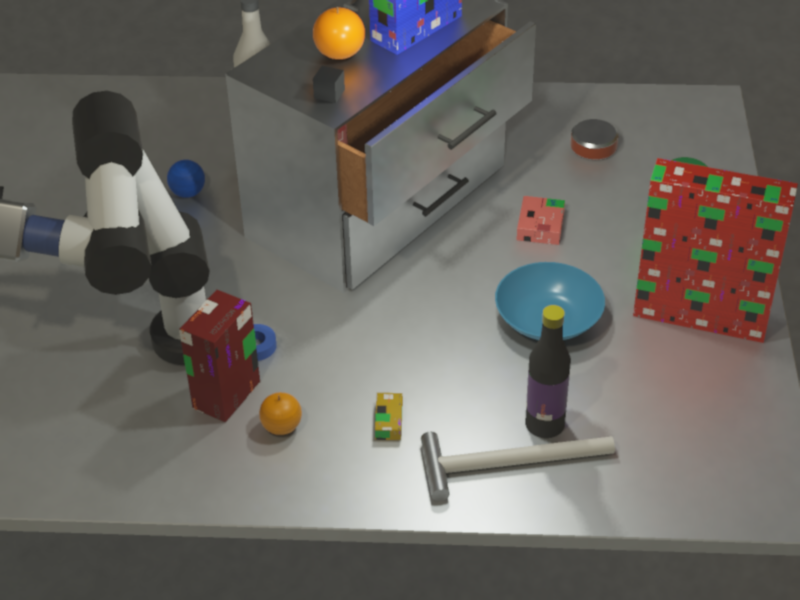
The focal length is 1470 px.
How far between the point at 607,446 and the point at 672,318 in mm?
303

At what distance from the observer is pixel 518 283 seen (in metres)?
2.389

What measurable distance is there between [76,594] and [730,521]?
153.6cm

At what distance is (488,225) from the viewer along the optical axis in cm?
253.4

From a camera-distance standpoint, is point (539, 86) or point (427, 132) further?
point (539, 86)

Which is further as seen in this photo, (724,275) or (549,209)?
(549,209)

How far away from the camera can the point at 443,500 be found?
82.71 inches

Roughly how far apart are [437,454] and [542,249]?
0.507 meters

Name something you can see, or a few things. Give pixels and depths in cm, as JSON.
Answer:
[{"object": "box", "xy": [388, 416], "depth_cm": 218.8}, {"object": "bowl", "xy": [545, 289], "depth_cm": 239.9}]

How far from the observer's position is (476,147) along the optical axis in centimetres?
253.2

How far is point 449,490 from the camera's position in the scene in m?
2.098

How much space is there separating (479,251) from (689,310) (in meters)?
0.375

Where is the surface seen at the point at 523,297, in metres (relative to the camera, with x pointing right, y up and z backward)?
(0.200, 0.004, -2.388)

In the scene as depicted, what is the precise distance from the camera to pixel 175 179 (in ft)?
8.389

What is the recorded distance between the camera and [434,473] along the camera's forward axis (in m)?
2.105

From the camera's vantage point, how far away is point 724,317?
90.84 inches

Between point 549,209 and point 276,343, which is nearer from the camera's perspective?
point 276,343

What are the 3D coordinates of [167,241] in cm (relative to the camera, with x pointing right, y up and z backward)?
(-34.0, 8.6, -215.4)
